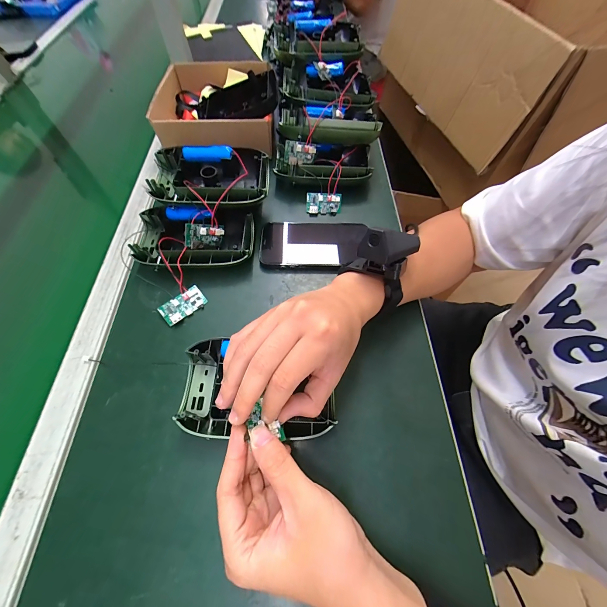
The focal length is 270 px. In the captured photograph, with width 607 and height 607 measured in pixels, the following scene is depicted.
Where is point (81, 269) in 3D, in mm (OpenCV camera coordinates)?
(-827, -126, 1018)

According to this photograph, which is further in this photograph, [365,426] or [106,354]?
[106,354]

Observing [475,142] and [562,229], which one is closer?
[562,229]

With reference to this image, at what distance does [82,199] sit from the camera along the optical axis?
0.917 m

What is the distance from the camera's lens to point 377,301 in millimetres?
275

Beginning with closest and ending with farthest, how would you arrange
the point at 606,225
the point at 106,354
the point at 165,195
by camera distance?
the point at 606,225
the point at 106,354
the point at 165,195

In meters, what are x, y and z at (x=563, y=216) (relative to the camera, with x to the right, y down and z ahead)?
(0.244, -0.081, 0.256)

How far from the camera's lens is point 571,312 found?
23.9 centimetres

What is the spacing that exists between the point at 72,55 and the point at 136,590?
183.1 cm

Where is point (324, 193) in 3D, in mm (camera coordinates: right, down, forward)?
(34, -174, 432)

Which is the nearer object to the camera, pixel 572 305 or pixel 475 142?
pixel 572 305

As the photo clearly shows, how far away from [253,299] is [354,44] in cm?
48.7

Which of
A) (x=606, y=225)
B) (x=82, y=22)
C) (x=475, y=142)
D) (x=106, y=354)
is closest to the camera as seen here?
(x=606, y=225)

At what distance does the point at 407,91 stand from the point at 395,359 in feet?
2.559

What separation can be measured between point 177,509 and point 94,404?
0.474ft

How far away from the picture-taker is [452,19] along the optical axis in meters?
0.600

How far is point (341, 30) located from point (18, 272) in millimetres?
1157

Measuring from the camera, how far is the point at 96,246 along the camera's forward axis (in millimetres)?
1014

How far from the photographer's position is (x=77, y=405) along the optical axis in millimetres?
302

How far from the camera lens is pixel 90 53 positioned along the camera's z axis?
46.40 inches

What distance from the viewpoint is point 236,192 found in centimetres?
36.5

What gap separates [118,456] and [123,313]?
6.67 inches

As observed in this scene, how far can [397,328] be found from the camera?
34.3 cm
